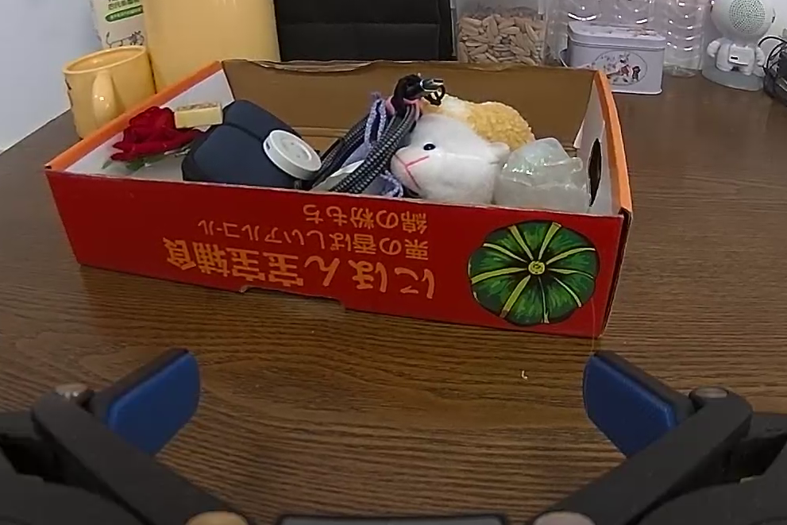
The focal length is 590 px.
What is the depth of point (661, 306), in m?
0.291
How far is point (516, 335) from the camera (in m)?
0.282
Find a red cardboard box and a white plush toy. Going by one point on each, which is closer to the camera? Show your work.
Red cardboard box: pixel (403, 256), depth ≈ 27.5 cm
White plush toy: pixel (447, 163), depth ≈ 32.2 cm
Depths: 27.5 < 32.2
Closer to the camera: red cardboard box
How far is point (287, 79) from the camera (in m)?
0.496
